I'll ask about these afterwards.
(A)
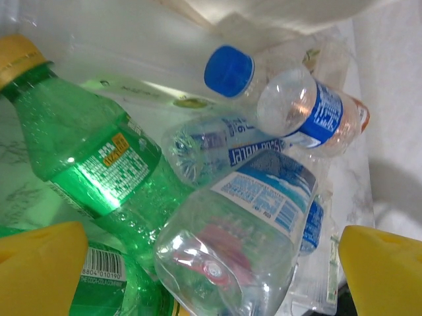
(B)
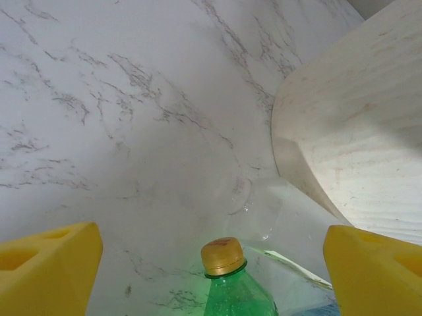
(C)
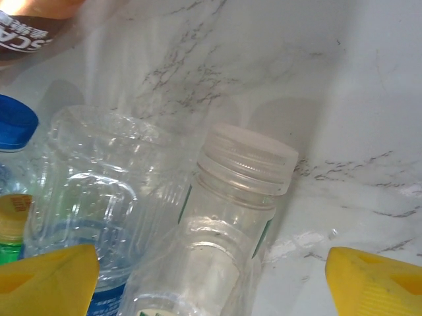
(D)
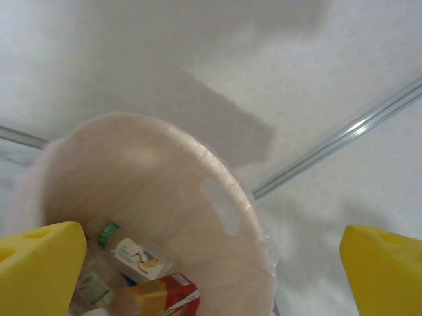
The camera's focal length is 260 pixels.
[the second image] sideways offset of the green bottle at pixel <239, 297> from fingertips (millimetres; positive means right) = 18
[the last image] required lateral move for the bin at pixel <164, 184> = left
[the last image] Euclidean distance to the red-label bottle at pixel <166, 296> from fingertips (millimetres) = 241
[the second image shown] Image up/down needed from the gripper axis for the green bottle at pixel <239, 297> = down
